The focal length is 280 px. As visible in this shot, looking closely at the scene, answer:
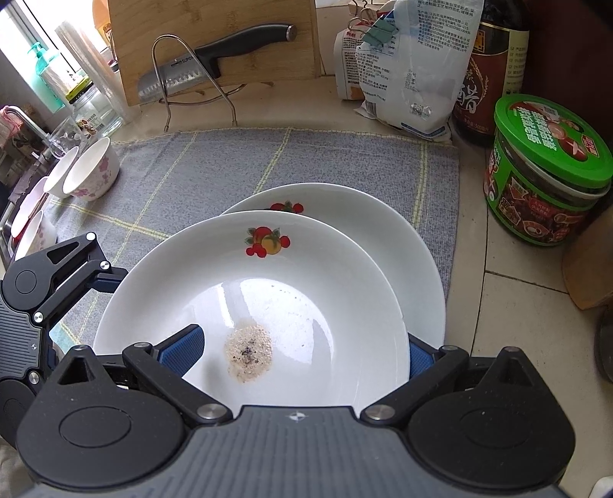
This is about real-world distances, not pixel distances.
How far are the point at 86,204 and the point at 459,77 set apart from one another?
537 millimetres

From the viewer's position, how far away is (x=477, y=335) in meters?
0.15

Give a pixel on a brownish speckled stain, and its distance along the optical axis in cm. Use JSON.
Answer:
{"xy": [249, 352], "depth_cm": 14.4}

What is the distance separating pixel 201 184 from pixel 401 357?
10.87 inches

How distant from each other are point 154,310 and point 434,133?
266mm

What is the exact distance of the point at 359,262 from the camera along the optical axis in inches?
5.07

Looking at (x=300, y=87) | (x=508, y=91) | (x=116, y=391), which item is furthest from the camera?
(x=300, y=87)

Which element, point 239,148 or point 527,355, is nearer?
point 527,355

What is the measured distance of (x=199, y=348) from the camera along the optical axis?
0.399 ft

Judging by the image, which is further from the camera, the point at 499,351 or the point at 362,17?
the point at 362,17

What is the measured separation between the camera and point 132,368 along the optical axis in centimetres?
7.2

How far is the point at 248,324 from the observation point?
0.494 feet

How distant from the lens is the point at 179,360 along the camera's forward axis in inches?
4.12

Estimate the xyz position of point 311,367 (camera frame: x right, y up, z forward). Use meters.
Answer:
(0.007, -0.053, 0.133)

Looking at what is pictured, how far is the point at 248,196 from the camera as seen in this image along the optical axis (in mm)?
268

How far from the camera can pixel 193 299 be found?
161mm

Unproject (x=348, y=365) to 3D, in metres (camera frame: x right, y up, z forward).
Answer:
(0.024, -0.050, 0.126)

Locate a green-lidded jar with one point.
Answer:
[548, 179]

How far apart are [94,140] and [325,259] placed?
69.3cm
